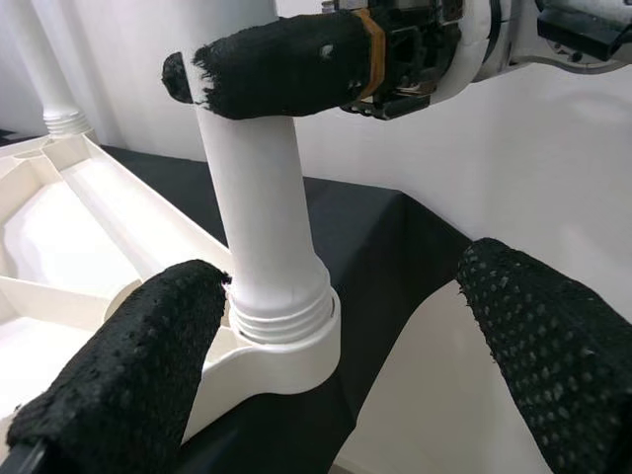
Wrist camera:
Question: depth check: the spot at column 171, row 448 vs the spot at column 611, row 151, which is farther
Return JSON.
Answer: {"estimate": "spot at column 611, row 151"}

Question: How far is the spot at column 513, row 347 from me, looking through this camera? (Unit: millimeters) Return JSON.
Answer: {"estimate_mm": 79}

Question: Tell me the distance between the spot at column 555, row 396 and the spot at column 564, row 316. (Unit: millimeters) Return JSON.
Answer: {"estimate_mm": 14}

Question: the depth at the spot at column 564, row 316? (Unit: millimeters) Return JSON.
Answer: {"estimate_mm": 68}

